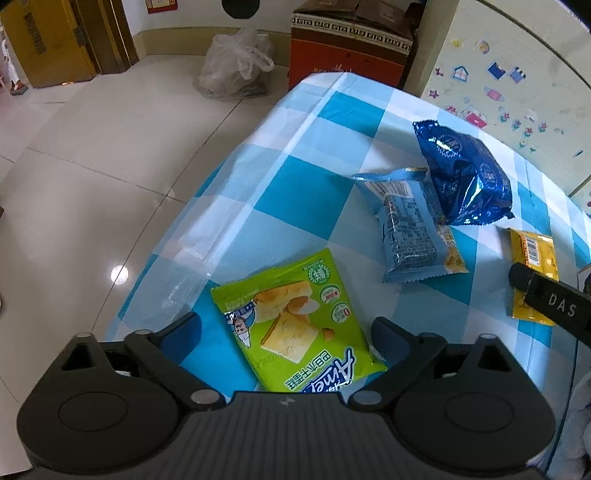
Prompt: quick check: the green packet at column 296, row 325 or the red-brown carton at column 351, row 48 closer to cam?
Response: green packet

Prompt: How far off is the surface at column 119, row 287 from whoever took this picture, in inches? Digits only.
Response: 17.0

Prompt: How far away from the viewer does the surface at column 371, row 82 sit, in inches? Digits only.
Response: 9.9

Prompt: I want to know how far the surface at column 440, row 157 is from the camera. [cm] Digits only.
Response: 16.1

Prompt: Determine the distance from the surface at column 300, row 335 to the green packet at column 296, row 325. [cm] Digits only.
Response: 0.6

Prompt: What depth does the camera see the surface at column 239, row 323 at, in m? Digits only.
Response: 0.140

